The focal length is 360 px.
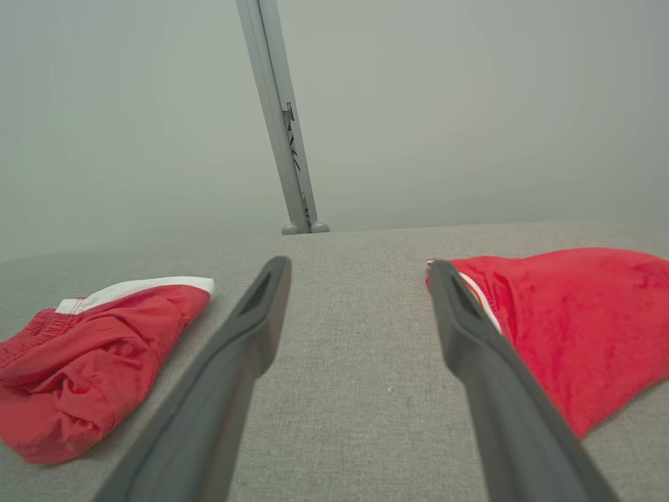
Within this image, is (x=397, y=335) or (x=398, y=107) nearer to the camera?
(x=397, y=335)

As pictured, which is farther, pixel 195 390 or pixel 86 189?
pixel 86 189

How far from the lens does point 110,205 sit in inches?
34.31

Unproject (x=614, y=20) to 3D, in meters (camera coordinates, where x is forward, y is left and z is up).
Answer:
(0.509, -0.440, 0.364)

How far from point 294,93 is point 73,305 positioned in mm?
500

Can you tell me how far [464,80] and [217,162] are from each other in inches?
20.08

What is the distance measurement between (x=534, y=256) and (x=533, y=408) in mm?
342

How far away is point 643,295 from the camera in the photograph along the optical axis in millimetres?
262

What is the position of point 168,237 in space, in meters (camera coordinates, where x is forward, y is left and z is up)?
(0.895, 0.403, 0.033)

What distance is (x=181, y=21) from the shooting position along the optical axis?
24.87 inches

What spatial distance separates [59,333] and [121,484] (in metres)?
0.342

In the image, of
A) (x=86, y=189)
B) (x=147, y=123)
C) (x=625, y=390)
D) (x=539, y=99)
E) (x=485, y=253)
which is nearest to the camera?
(x=625, y=390)

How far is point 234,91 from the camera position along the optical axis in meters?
0.682

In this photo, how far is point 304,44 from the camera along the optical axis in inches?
24.43

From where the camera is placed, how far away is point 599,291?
0.273 m

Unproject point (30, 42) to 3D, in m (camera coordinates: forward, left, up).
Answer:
(0.696, 0.583, 0.400)

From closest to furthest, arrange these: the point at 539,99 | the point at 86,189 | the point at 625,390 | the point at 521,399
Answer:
the point at 521,399 < the point at 625,390 < the point at 539,99 < the point at 86,189

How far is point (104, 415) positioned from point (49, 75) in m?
0.778

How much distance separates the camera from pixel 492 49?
566mm

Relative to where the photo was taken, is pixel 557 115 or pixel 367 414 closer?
pixel 367 414

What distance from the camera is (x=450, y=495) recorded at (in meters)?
0.197

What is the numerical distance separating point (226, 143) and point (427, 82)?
1.345 ft

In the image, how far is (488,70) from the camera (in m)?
0.584
